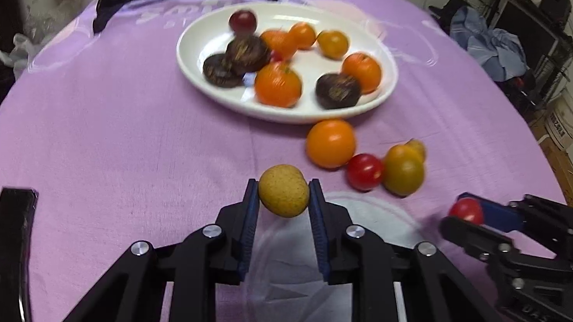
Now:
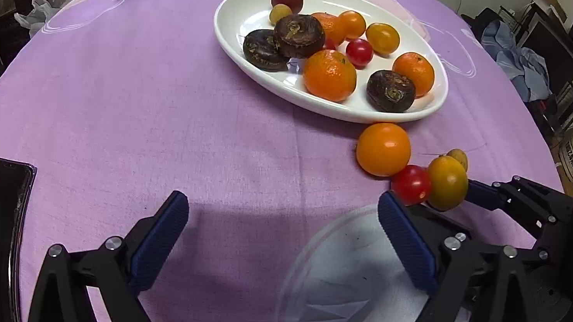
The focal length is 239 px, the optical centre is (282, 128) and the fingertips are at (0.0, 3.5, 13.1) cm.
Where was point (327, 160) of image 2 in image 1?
[280, 159]
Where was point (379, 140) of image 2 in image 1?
[322, 135]
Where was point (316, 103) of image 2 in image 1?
[264, 111]
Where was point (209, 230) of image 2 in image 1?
[183, 225]
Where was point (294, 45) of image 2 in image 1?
[243, 64]
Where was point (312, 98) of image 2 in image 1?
[261, 107]
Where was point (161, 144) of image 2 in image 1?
[139, 159]
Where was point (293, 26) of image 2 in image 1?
[241, 47]
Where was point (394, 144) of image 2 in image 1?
[337, 138]
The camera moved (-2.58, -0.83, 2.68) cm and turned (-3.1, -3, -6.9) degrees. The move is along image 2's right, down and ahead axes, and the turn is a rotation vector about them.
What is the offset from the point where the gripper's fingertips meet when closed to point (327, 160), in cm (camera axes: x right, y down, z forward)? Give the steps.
Same point in image 1: (280, 159)
Lens distortion: small
With the camera's turn undone = (280, 159) rotated by (3.1, 3, 6.9) degrees = (290, 146)
Parallax in x = 290 - 327 = -37 px
Pixels from centre = 290 - 282 = 8 px
Depth = (focal length * move right - pixels from centre * move ahead) / parallax = (239 * (-2.58) - 8 * 2.68) / (-37) = (-616.62 - 21.44) / (-37) = -638.06 / (-37) = 17.2 cm
Right of the camera = (x - centre x) * depth / focal length = (327 - 282) * 17.2 / 239 = 3.2 cm
Down from the camera = (y - centre y) * depth / focal length = (160 - 128) * 17.2 / 239 = 2.3 cm
From the fingertips = (right, down, depth) - fingertips = (3.2, 2.3, 17.2) - (0.0, 3.5, 13.1) = (3.2, -1.2, 4.1) cm
Would the fingertips close on that exact spot? no
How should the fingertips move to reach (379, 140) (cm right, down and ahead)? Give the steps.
Same point in image 1: (322, 135)
Lens distortion: too large to triangulate
Depth by eye: about 14.8 cm
Right of the camera: about 6.4 cm
Down from the camera: about 0.8 cm
From the fingertips = (right, down, depth) - fingertips = (6.4, 0.8, 14.8) - (0.0, 3.5, 13.1) = (6.4, -2.7, 1.7) cm
Would the fingertips close on that exact spot? no
